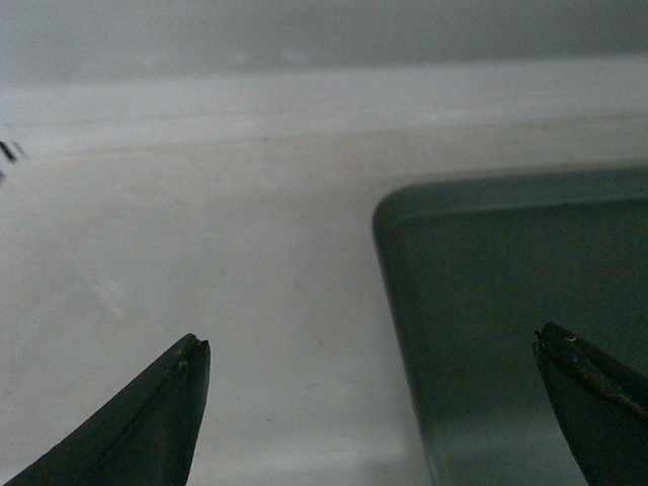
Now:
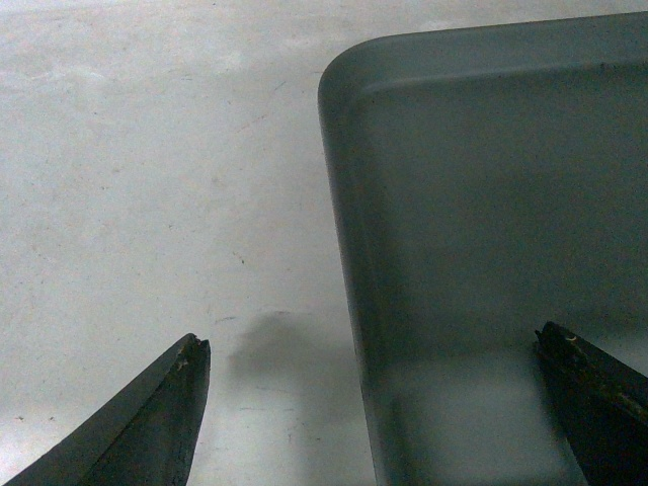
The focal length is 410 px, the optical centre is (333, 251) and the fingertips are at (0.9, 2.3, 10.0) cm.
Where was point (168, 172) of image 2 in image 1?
[260, 276]
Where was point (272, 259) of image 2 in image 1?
[342, 344]
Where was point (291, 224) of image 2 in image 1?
[353, 318]
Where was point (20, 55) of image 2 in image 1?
[140, 181]
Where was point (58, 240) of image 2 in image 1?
[185, 325]
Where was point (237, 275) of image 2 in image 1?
[318, 354]
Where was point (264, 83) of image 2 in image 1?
[324, 209]
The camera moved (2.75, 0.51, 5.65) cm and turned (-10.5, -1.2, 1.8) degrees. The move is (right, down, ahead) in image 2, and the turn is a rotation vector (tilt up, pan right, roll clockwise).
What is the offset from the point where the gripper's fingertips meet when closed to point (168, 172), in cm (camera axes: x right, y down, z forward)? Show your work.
In image 1: (260, 276)
Lens distortion: small
With the camera's turn undone = (260, 276) rotated by (10.5, 1.2, -1.8) degrees = (268, 203)
Disparity in x = 268 - 168 = 100 px
Pixels from centre = 268 - 333 = -65 px
Depth = (focal length × move right - pixels from centre × move ahead) / disparity = (410 × 2.75 - (-65) × 5.65) / 100 = (1127.5 - (-367.25)) / 100 = 1494.75 / 100 = 14.9 cm
Right of the camera = (x - centre x) × depth / focal length = (168 - 333) × 14.9 / 410 = -6.0 cm
Down from the camera = (y - centre y) × depth / focal length = (172 - 251) × 14.9 / 410 = -2.9 cm
Offset = (right, down, depth) - fingertips = (-6.0, -2.9, 14.9) - (0.9, 2.3, 10.0) = (-6.9, -5.2, 4.9) cm
Is that point where the fingertips would close? no
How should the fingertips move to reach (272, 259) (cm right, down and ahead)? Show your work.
In image 1: (342, 344)
Lens distortion: small
With the camera's turn undone = (342, 344) rotated by (10.5, 1.2, -1.8) degrees = (352, 267)
Disparity in x = 352 - 272 = 80 px
Pixels from centre = 352 - 333 = 19 px
Depth = (focal length × move right - pixels from centre × move ahead) / disparity = (410 × 2.75 - 19 × 5.65) / 80 = (1127.5 - 107.35) / 80 = 1020.15 / 80 = 12.8 cm
Right of the camera = (x - centre x) × depth / focal length = (272 - 333) × 12.8 / 410 = -1.9 cm
Down from the camera = (y - centre y) × depth / focal length = (259 - 251) × 12.8 / 410 = 0.2 cm
Offset = (right, down, depth) - fingertips = (-1.9, 0.2, 12.8) - (0.9, 2.3, 10.0) = (-2.8, -2.1, 2.8) cm
Is that point where the fingertips would close? no
